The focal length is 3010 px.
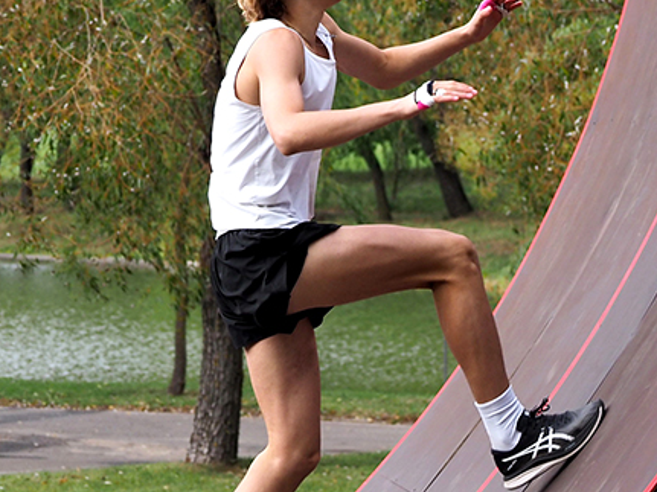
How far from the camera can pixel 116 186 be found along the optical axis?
2592cm

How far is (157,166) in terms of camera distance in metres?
27.9

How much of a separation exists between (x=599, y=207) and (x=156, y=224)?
1727 centimetres

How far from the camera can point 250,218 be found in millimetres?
8480

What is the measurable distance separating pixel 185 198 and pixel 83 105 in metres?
4.66

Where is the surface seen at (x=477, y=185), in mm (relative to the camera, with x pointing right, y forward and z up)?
(1917, 38633, 783)

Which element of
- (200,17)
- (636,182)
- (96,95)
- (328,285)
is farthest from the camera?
(200,17)

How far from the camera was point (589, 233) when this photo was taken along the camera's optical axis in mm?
11759

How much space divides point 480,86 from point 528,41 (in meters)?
1.04

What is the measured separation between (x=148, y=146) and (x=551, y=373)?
15.9m

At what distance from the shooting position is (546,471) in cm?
920

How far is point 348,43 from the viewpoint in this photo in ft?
31.7

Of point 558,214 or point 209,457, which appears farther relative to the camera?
point 209,457

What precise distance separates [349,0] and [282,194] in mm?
25474

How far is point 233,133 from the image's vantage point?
851 centimetres

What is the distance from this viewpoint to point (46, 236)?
29218 mm

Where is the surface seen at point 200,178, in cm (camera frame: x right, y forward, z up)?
(-122, 2884, 64)

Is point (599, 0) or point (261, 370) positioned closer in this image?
point (261, 370)

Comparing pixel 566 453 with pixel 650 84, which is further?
pixel 650 84

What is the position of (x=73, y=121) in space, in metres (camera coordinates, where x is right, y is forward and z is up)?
(-2.04, 24.26, 1.00)

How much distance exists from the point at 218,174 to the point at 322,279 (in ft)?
1.49

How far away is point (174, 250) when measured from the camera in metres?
28.6

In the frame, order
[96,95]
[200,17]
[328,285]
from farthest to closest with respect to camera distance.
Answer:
[200,17]
[96,95]
[328,285]
